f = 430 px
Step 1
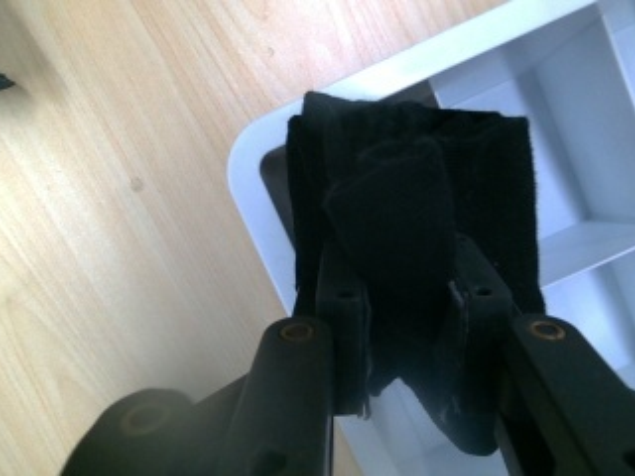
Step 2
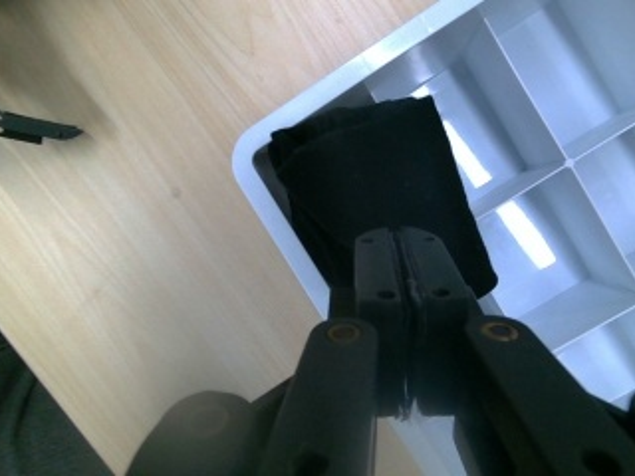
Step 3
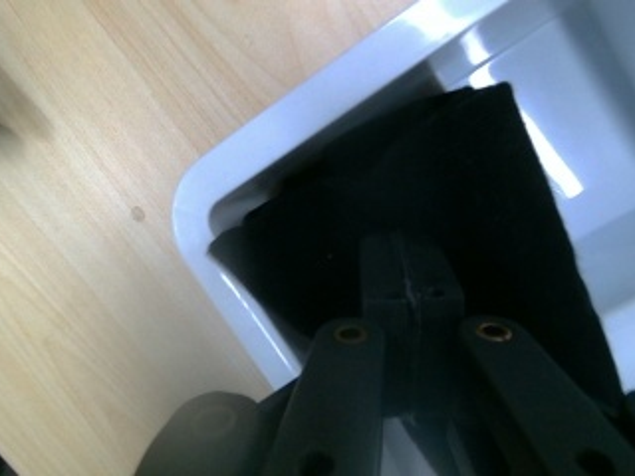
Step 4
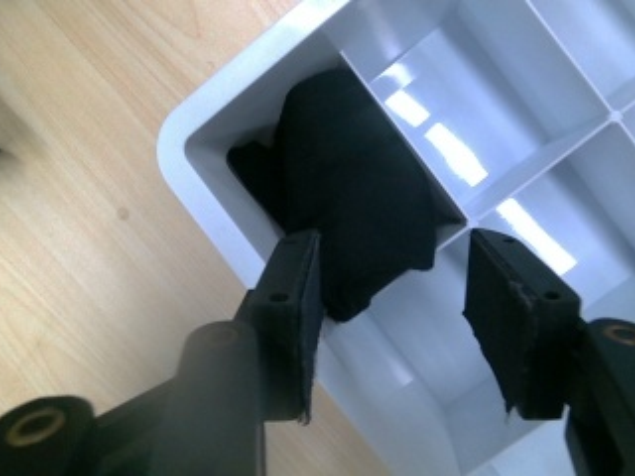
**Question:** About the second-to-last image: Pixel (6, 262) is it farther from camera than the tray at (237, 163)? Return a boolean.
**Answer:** true

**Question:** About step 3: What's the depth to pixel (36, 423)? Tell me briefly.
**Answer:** Close to 22.8 centimetres.

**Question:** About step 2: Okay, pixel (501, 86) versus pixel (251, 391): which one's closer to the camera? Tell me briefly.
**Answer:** Pixel (501, 86).

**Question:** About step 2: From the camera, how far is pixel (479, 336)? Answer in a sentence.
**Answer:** Pixel (479, 336) sits about 6.7 centimetres away.

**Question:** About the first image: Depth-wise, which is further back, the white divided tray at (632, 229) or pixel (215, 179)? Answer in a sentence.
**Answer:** Pixel (215, 179) is deeper.

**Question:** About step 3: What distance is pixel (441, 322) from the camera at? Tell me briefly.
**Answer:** Depth: 7.5 centimetres.

